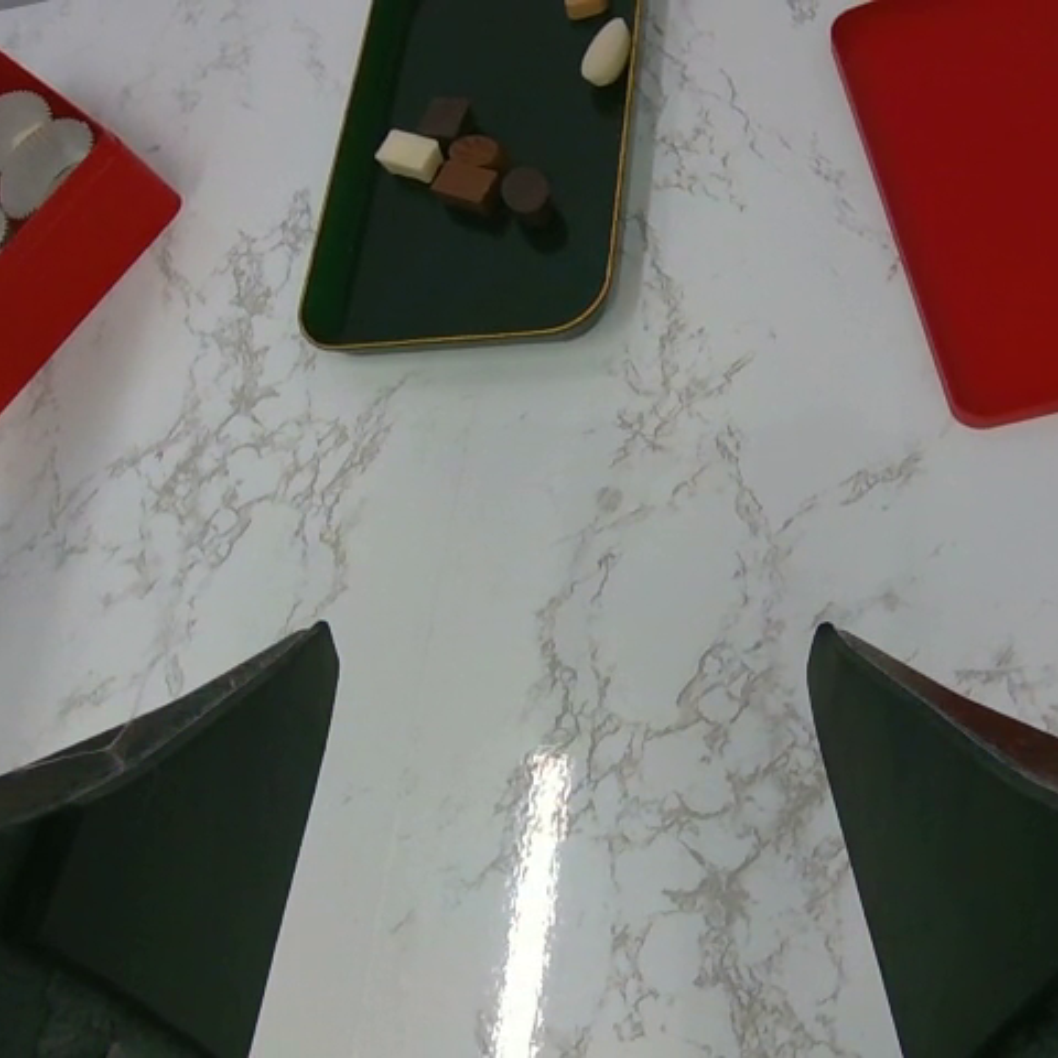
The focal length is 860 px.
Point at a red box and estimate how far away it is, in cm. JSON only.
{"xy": [60, 263], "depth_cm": 53.7}
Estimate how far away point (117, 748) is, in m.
0.09
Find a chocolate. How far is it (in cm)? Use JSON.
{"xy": [461, 186], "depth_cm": 47.7}
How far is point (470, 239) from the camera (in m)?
0.49
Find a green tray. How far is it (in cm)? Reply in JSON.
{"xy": [408, 270], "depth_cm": 49.2}
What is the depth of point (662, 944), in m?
0.34
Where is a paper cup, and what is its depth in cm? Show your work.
Location: (60, 144)
Edges: (3, 205), (79, 122)
Size in pixels = sqrt((79 - 3)^2 + (205 - 122)^2) = 113 px
True size: about 7.8 cm
Depth = focal length * true size / size in pixels = 860 * 7.8 / 113 = 59.4 cm
